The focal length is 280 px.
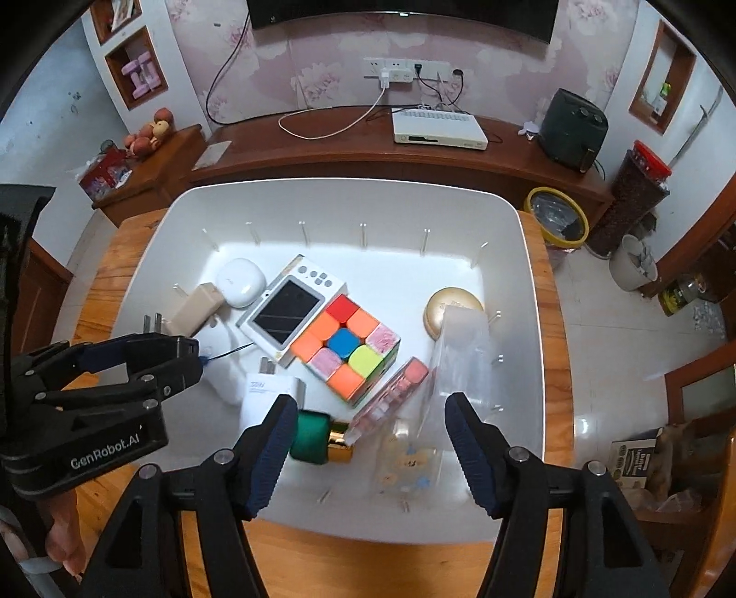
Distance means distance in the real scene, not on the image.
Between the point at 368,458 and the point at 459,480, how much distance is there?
74 mm

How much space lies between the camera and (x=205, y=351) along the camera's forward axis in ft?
0.703

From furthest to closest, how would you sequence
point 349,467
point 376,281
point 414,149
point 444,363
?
point 414,149 → point 376,281 → point 349,467 → point 444,363

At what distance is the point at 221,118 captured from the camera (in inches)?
35.87

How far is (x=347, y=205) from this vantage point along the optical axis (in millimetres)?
227

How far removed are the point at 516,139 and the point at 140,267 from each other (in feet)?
3.991

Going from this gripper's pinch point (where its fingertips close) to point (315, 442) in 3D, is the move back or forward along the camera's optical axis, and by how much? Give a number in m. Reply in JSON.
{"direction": "forward", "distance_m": 0.043}

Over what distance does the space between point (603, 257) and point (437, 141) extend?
39.43 inches

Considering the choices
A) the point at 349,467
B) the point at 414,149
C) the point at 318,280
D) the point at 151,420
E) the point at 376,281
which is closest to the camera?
the point at 151,420

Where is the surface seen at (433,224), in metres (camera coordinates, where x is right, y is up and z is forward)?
(0.053, 0.089, 0.234)

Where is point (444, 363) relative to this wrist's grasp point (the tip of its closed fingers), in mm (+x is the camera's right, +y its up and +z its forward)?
(42, 14, 37)

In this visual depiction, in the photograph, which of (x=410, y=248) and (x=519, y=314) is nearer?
(x=519, y=314)

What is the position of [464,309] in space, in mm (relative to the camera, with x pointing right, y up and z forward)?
(64, 11, 191)

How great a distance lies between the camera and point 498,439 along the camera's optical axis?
80 mm

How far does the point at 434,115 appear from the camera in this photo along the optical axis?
2.651 feet

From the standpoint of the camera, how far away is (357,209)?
0.230 meters

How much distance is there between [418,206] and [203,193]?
20.0cm

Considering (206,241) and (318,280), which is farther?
(206,241)

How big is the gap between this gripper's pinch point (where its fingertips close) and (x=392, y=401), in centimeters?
4.9

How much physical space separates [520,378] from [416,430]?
78 mm

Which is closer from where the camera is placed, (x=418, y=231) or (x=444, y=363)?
(x=444, y=363)

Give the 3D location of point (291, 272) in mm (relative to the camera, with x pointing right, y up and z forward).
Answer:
(-70, 46, 237)

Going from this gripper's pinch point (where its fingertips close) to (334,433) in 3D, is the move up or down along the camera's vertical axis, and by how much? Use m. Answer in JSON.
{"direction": "down", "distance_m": 0.036}

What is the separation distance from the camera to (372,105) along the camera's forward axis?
911mm

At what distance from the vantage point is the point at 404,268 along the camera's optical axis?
265 mm

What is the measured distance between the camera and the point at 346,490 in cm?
19.1

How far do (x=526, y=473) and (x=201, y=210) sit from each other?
31.3 cm
